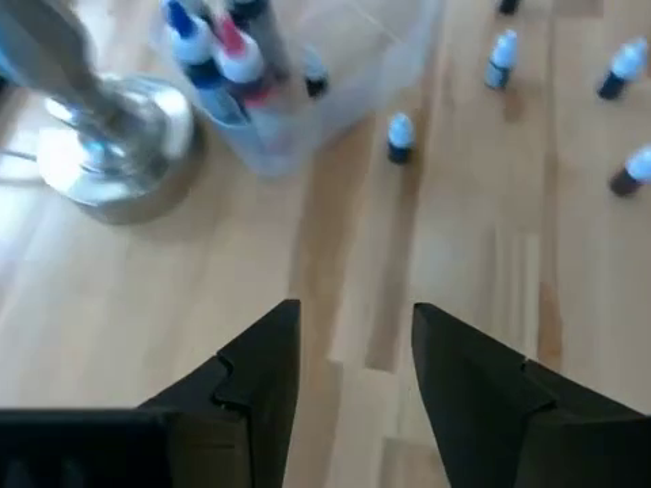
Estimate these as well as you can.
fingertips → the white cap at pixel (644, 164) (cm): 28
